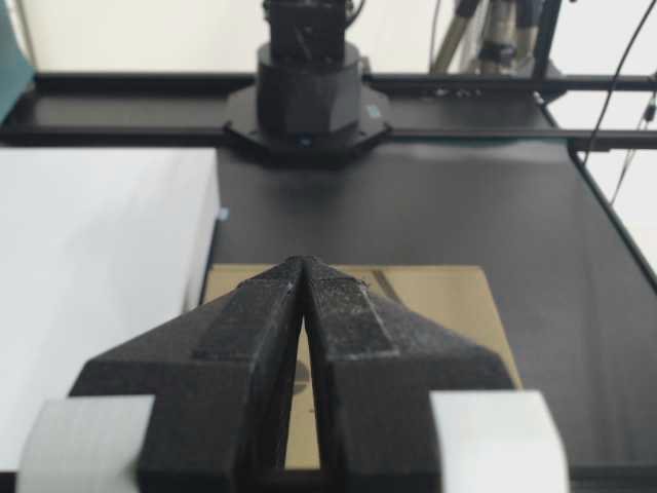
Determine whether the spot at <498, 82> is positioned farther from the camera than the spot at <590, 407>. Yes.
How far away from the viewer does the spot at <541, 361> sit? 51.6 cm.
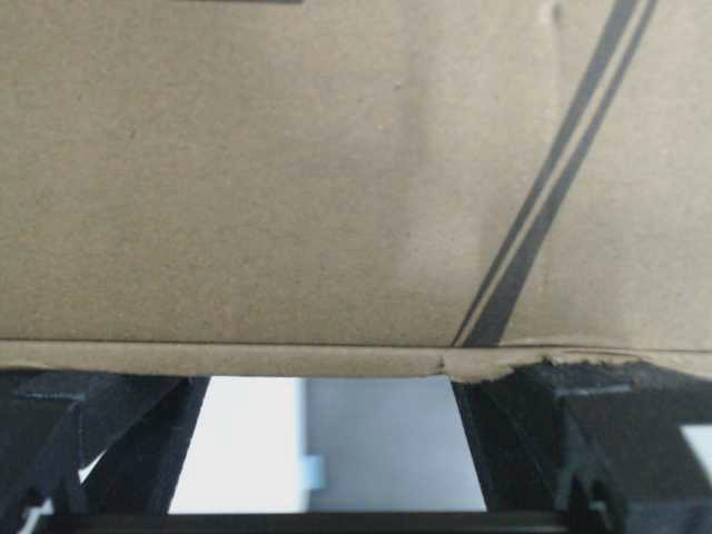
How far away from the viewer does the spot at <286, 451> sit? 30.2 cm.
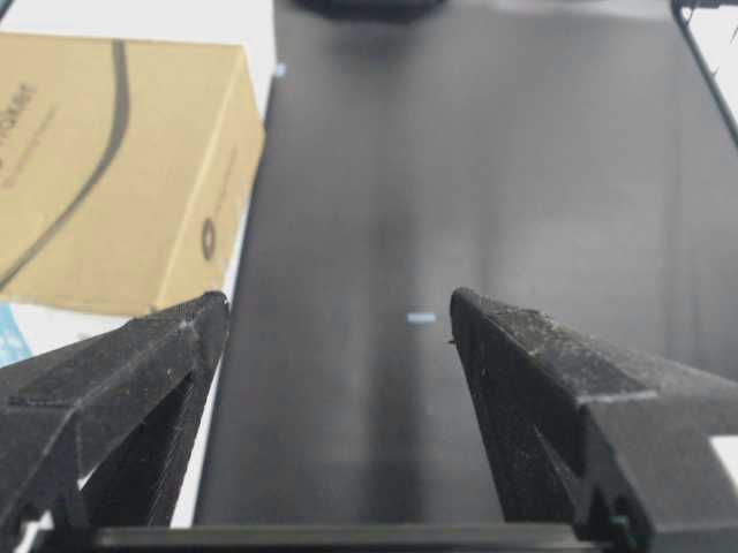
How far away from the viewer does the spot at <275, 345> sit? 51.1 cm.
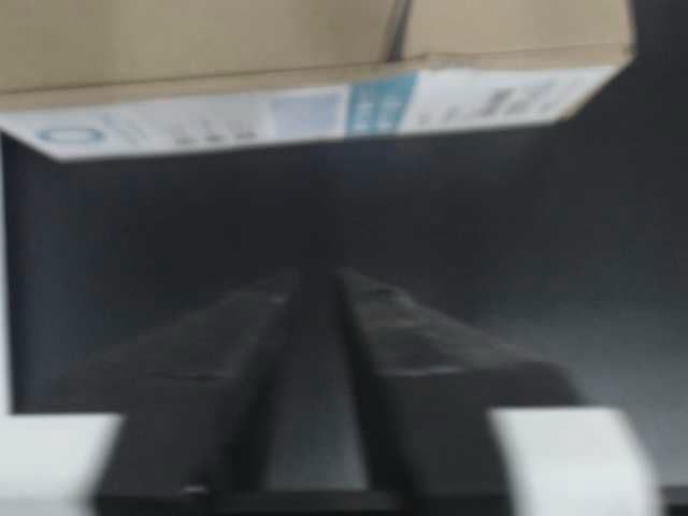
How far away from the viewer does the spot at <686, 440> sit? 24.8 cm.
